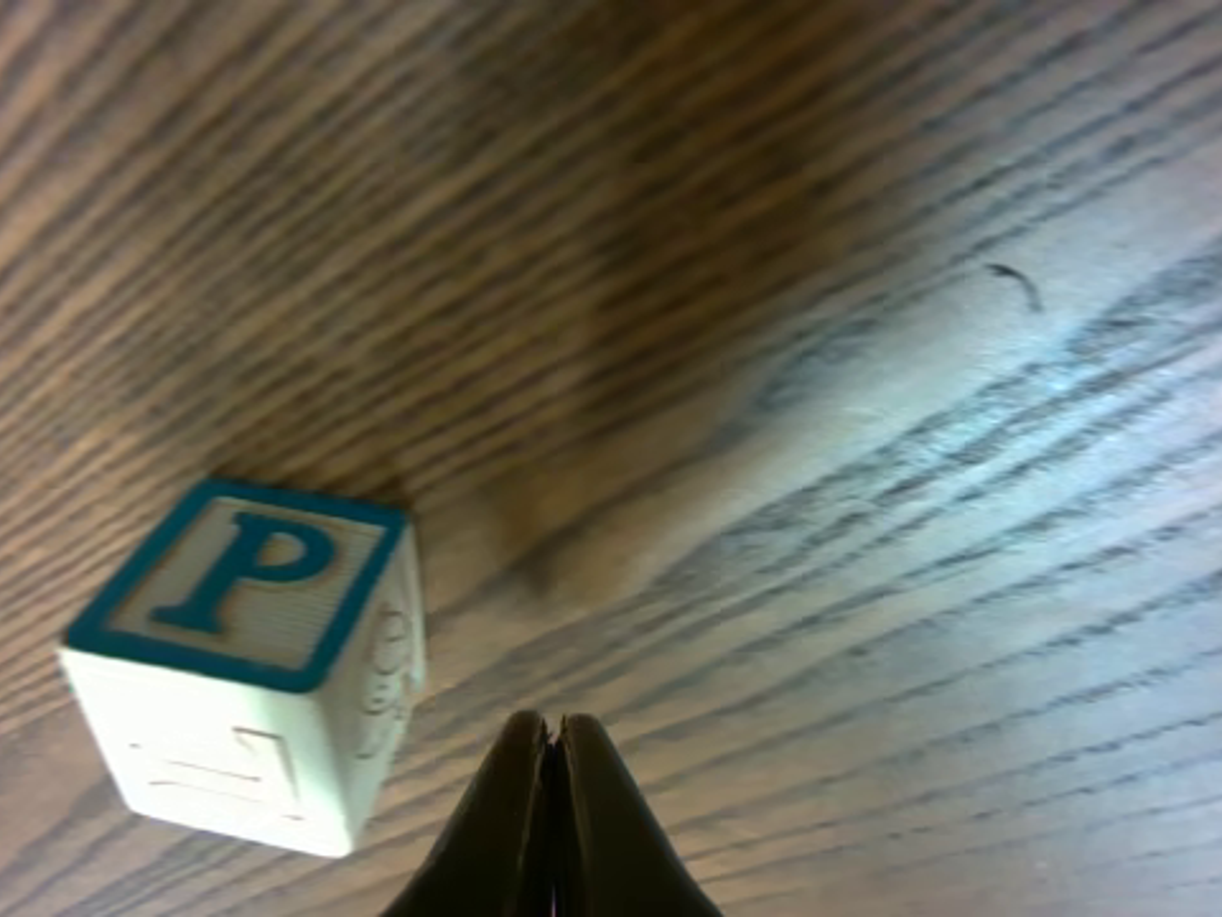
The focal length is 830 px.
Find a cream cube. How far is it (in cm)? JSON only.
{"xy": [243, 645], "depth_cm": 8.7}
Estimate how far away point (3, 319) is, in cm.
10.1
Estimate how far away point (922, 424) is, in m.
0.08
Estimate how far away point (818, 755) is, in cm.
11.4
